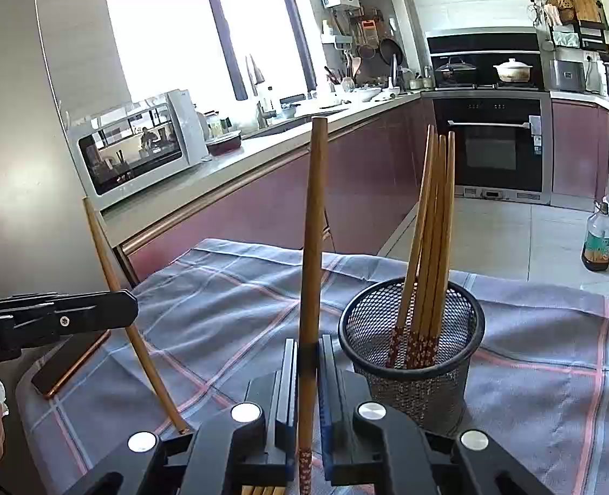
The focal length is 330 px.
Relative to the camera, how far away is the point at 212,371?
1.039 ft

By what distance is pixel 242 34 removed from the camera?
1695 millimetres

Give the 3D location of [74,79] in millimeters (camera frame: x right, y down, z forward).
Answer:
(-838, -632, 892)

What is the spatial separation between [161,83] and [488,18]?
2364 mm

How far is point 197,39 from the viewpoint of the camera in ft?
4.719

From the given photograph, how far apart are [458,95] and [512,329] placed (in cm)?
213.8

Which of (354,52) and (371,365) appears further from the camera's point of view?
(354,52)

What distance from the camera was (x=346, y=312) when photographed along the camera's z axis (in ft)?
0.687

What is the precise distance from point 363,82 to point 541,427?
249.4 cm

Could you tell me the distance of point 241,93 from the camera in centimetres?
171.7

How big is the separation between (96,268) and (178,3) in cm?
154.4

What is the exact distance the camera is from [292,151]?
106.2 cm

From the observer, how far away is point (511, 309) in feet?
0.915

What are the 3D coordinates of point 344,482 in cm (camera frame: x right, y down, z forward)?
(1.0, 5.7, 6.5)

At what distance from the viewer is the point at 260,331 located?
1.173 feet

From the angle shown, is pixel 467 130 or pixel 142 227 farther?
pixel 467 130

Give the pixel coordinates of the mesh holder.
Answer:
(420, 399)

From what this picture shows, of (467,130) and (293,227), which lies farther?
(467,130)
